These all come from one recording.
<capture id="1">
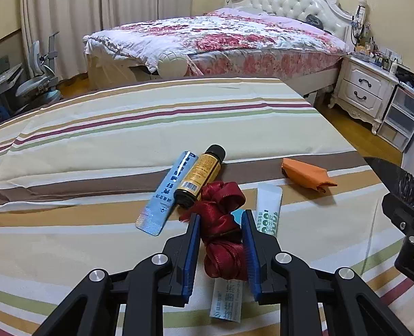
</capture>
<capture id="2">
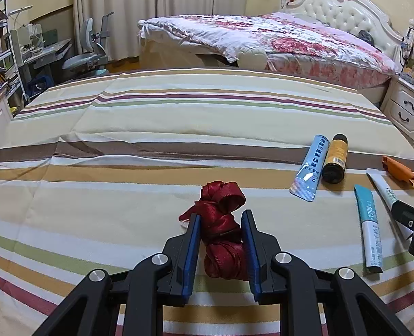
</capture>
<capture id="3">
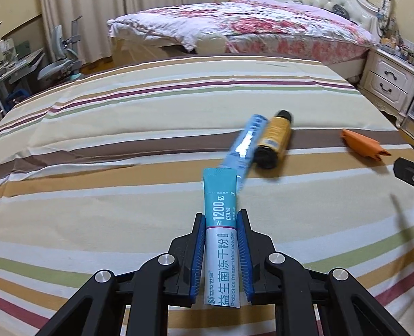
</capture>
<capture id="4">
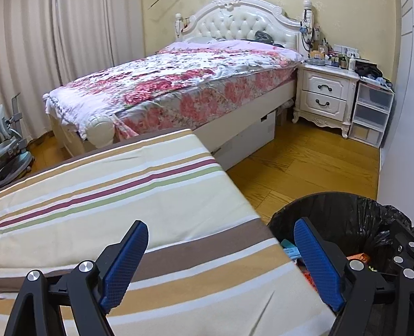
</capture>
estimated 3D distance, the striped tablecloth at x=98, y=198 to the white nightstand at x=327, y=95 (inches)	69.1
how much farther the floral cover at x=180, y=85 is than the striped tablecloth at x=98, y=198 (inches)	20.6
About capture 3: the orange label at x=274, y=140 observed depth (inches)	6.5
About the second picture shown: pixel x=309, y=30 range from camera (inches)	60.6
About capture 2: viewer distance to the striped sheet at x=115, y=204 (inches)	6.4
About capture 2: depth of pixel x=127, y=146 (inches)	8.4
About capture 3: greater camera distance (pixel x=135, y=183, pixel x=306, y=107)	pixel x=306, y=107
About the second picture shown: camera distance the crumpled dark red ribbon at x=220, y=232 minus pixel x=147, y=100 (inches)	-7.2
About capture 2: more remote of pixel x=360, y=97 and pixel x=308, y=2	pixel x=308, y=2
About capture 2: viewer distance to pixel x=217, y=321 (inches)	4.0
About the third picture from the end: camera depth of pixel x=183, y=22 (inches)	38.6
